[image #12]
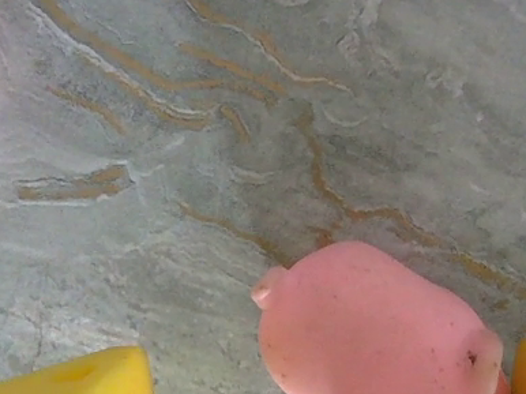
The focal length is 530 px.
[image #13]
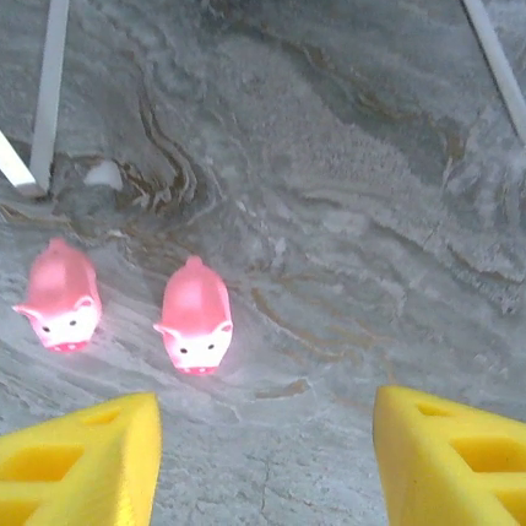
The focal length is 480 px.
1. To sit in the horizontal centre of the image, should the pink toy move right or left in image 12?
left
